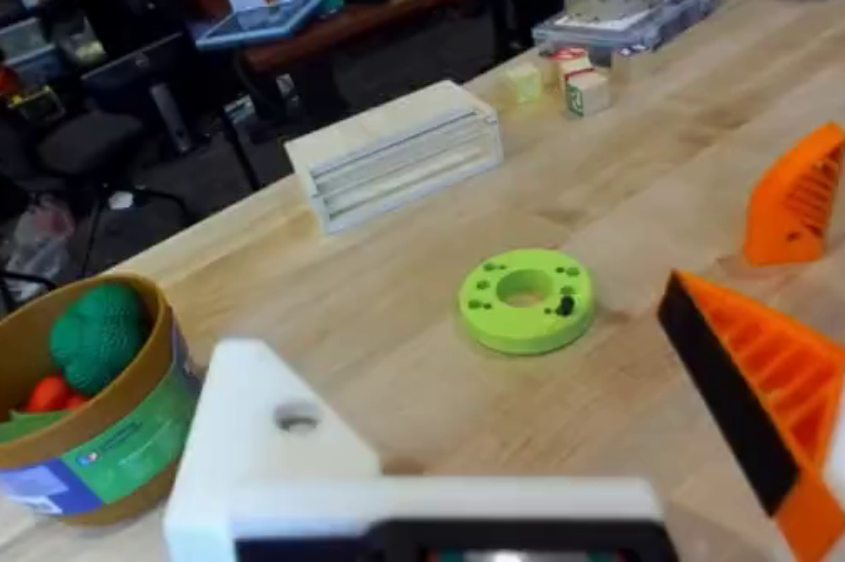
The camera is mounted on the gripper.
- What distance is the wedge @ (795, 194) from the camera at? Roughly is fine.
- Looking through the camera, the wedge @ (795, 194) is about 36 cm away.
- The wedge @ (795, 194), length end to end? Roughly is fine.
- Judging from the image, the wedge @ (795, 194) is about 8 cm long.
